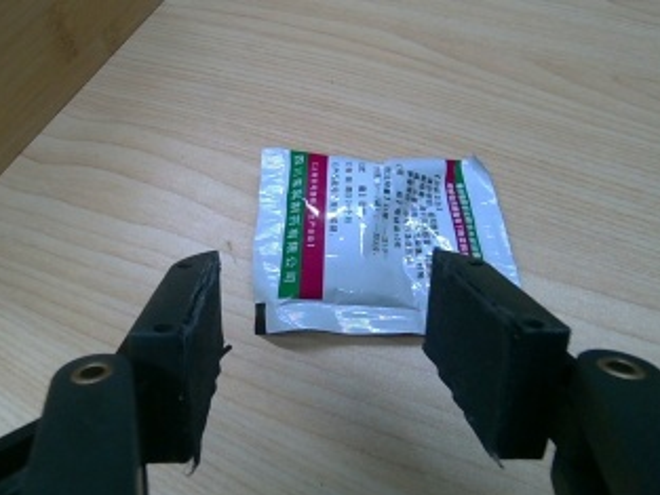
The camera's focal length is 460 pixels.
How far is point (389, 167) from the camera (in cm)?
15.6
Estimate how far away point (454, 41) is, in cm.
20.8
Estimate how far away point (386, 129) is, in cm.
18.4
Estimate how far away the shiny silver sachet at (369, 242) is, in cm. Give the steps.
True span ≈ 8.3 cm
Endpoints: (254, 240), (511, 246)
Span in the image = √((511 - 254)² + (246 - 240)²) = 257 px
Depth = focal length × true span / span in the image = 460 × 8.3 / 257 = 14.9 cm
